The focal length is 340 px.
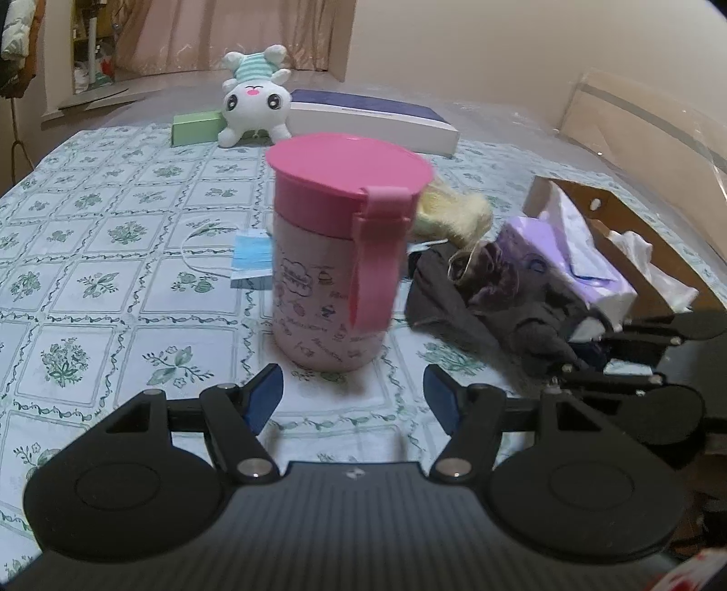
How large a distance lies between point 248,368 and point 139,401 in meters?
0.14

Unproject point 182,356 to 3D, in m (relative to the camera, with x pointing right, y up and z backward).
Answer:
(-0.120, -0.047, -0.211)

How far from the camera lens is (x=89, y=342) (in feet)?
0.65

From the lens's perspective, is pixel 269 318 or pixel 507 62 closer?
pixel 269 318

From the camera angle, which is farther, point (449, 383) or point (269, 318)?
point (269, 318)

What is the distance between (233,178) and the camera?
0.42m

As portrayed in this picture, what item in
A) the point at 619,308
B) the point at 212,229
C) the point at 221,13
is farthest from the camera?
the point at 221,13

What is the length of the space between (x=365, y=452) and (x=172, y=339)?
155 millimetres

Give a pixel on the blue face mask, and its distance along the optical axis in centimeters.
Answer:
(250, 259), 29.7 centimeters

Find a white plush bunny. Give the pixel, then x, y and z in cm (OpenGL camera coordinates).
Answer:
(254, 100), at (-16.6, 30.9, -48.0)

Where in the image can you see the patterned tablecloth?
[91,254]

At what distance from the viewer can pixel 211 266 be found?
28.5 centimetres

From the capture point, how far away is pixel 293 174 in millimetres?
148

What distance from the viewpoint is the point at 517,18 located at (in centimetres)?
107.0

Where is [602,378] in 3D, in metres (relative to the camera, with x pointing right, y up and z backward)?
(0.137, -0.050, -0.146)

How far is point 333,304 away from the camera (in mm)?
187

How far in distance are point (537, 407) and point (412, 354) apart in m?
0.17

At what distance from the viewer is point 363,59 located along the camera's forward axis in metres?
1.18

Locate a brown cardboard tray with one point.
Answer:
(656, 239)

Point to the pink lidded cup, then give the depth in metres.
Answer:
(341, 254), 0.165 metres

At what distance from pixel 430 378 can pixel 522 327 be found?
127mm

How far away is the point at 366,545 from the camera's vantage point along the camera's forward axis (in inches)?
1.57
